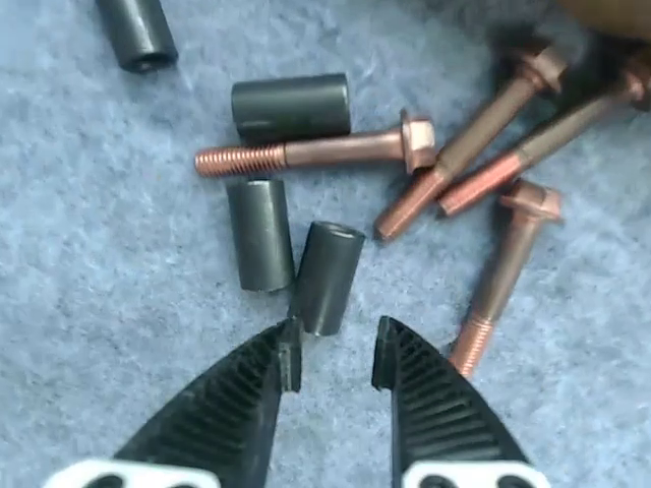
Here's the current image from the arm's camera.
the spot at (184,164) depth estimate = 15.1 cm.
farther from viewpoint the spot at (152,305) vs the spot at (241,473) = The spot at (152,305).
true distance the spot at (291,140) to the spot at (116,225) = 6.7 cm.
nearest to cam (the spot at (291,140)|the spot at (43,410)) = The spot at (291,140).
